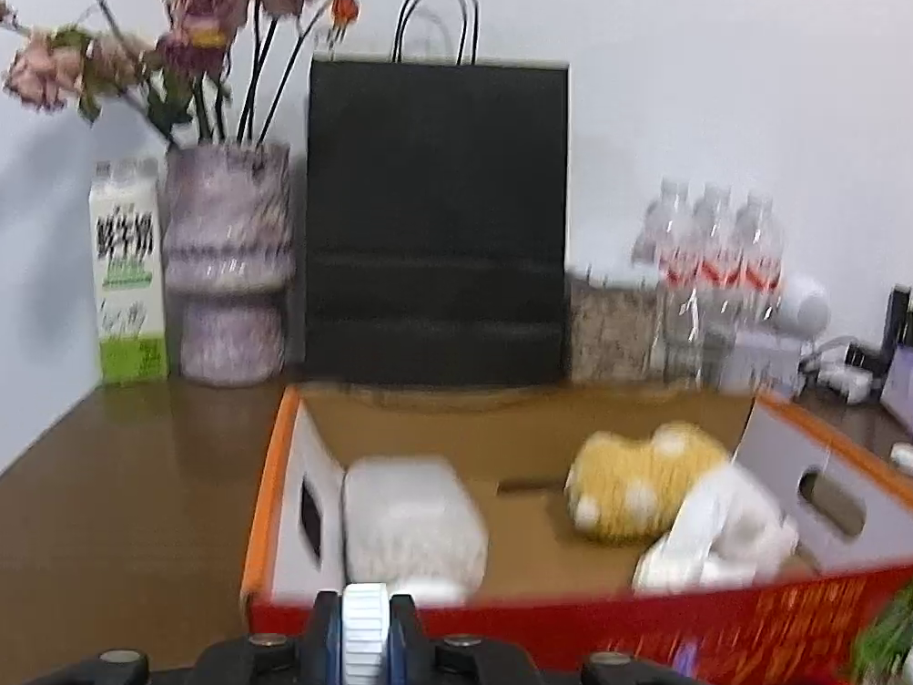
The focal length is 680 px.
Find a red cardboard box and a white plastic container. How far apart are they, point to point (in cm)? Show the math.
Red cardboard box: pixel (691, 634), depth ≈ 22.0 cm
White plastic container: pixel (413, 520), depth ≈ 32.4 cm
Gap across the image ≈ 10.0 cm
Depth gap = 32.4 - 22.0 = 10.4 cm
Straight-line distance = √(gap across the image² + depth gap²) = √(10.0² + 10.4²) = 14.4 cm
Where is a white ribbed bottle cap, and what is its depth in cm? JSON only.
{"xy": [365, 643], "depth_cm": 11.9}
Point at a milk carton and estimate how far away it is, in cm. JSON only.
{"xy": [131, 288], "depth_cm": 66.1}
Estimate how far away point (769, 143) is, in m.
0.687
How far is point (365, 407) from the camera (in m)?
0.427
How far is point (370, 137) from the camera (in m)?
0.606
